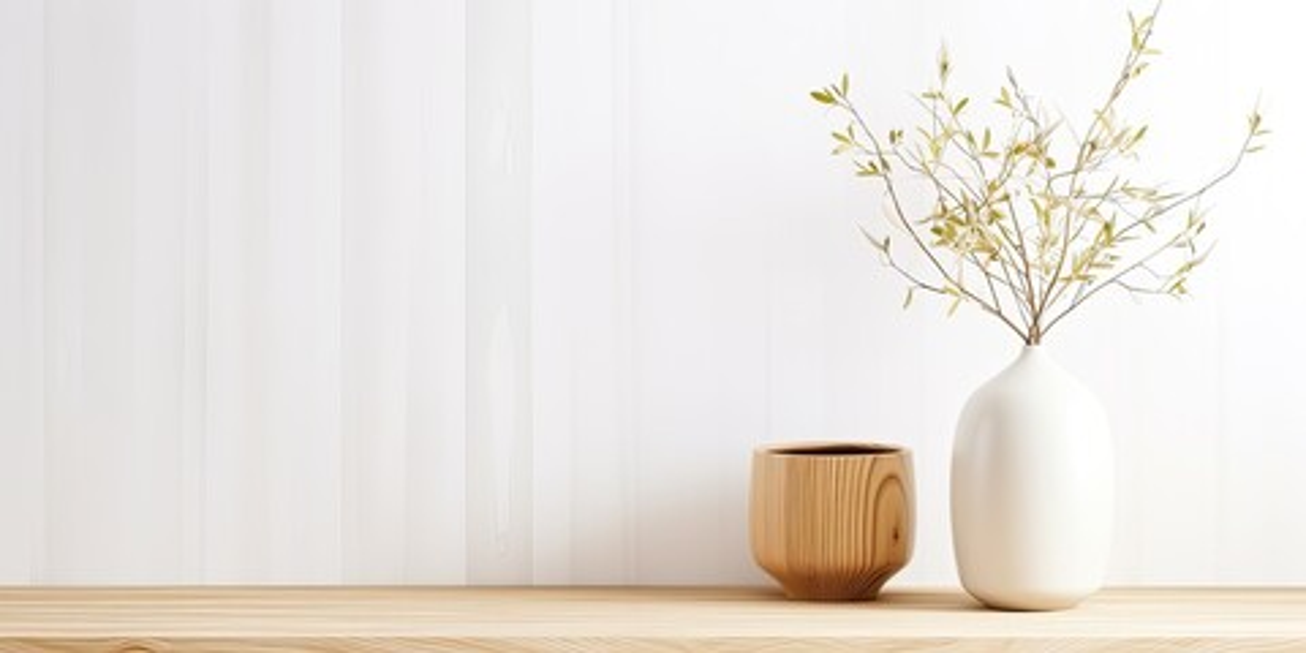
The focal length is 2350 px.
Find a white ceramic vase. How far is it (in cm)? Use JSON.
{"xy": [1032, 488], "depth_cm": 175.8}
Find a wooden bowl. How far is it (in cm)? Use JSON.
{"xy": [831, 518], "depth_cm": 179.6}
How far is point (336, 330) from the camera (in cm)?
192.3
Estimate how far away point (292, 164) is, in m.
1.922
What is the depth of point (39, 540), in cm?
192.5
